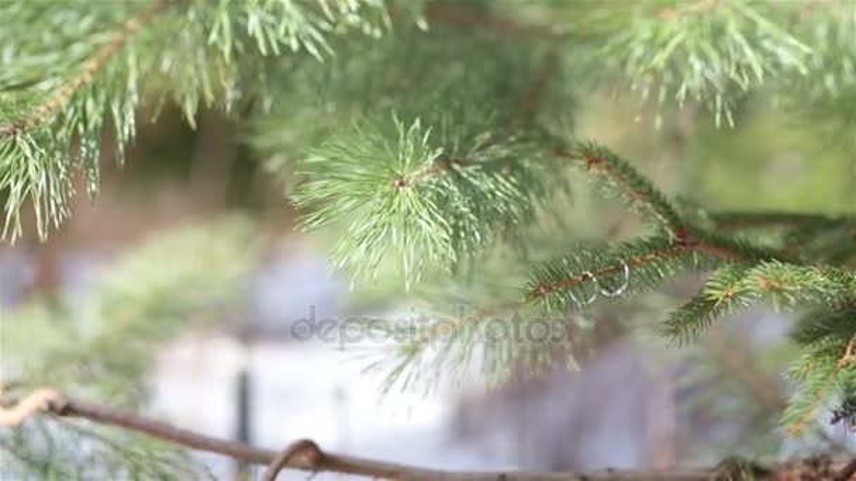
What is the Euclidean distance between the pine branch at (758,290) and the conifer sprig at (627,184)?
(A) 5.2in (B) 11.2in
A
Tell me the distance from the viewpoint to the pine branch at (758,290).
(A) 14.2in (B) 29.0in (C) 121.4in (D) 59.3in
B
